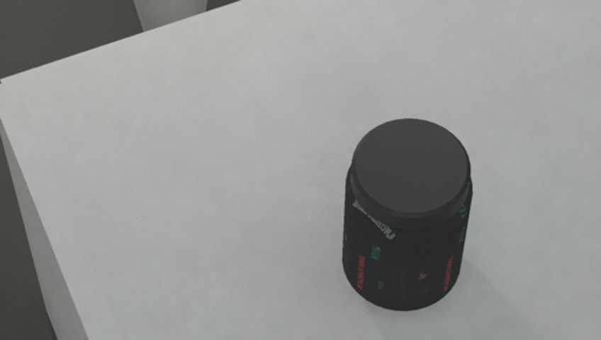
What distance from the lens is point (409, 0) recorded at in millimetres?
1009

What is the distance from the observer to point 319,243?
91.7 cm

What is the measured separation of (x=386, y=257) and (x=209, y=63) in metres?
0.199

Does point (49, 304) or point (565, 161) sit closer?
point (565, 161)

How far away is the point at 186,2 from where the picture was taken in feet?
4.159

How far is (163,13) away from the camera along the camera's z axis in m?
1.275

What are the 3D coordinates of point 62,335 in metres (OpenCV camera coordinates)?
(-0.158, 0.109, 1.116)

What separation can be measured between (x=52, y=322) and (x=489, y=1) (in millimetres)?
389

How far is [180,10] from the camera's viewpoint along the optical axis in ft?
4.180

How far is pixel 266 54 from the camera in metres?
0.987

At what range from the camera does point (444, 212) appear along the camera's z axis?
817 millimetres

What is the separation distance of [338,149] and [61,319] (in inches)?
9.11

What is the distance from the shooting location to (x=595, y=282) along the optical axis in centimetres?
90.4

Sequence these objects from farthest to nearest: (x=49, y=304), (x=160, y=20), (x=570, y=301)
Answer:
(x=160, y=20)
(x=49, y=304)
(x=570, y=301)

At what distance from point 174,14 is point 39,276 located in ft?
0.817

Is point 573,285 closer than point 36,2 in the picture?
Yes

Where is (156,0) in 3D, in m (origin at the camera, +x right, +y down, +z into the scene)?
(-0.107, -0.127, 1.260)

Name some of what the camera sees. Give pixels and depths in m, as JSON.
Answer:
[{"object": "jar", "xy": [406, 214], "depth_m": 0.813}]
